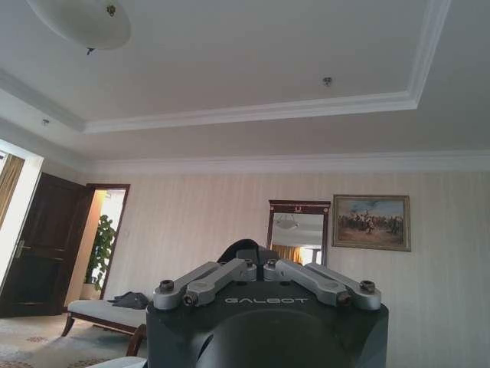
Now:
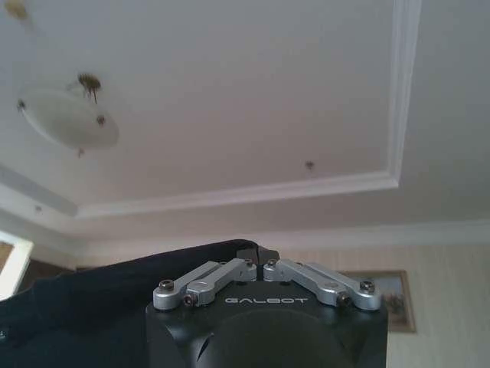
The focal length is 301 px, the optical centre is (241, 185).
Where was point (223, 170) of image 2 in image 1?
[237, 84]
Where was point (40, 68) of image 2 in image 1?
out of view
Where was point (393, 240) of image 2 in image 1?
[400, 166]
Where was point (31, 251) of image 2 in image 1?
[41, 166]
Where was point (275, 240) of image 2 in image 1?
[281, 162]
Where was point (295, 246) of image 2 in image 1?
[302, 169]
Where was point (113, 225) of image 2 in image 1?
[122, 141]
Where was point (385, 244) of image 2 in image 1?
[392, 171]
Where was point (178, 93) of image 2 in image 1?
out of view
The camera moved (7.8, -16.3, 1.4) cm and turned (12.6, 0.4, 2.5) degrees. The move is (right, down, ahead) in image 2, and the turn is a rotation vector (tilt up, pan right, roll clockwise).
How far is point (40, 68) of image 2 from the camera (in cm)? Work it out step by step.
Match in image 1: out of view, so can't triangulate
Depth by eye ≈ 194.3 cm
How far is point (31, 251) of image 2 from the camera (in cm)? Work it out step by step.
Match in image 1: (41, 166)
Lens distortion: small
With the camera's turn undone = (41, 166) rotated by (-12.6, -0.4, -2.5) degrees = (36, 242)
Parallax in y = 242 - 251 = -9 px, too small to triangulate
Depth by eye ≈ 431.7 cm
